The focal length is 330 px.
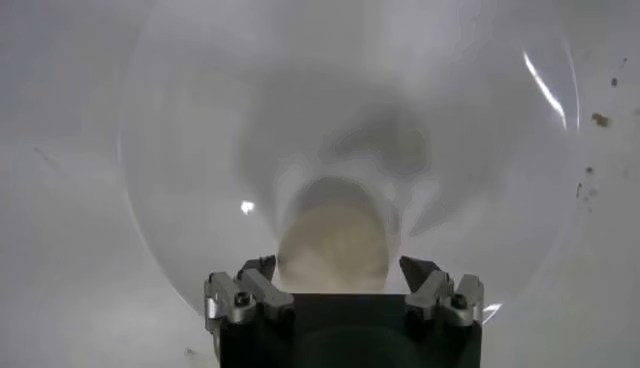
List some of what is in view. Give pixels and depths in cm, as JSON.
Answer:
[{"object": "plate", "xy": [191, 150], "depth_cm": 23.7}]

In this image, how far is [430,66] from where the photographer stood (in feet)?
0.78

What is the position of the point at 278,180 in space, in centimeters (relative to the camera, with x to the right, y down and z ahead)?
(-3.4, -0.4, 24.4)

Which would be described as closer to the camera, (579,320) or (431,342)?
(431,342)

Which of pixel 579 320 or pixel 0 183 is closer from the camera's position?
pixel 0 183

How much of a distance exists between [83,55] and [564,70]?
35.2 centimetres

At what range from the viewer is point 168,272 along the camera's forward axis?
24.8 cm

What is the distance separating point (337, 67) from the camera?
9.27 inches

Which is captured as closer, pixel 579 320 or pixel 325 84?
pixel 325 84

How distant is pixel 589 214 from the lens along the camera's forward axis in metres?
0.26

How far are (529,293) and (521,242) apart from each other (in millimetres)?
50

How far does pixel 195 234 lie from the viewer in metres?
0.24

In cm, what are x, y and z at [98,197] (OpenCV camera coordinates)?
(-16.8, 0.9, 24.2)

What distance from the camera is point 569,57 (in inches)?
9.72

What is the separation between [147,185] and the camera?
9.39 inches

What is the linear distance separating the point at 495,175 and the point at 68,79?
32.1cm

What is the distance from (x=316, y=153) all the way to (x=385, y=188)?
0.06m

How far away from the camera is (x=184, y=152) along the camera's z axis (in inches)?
9.30
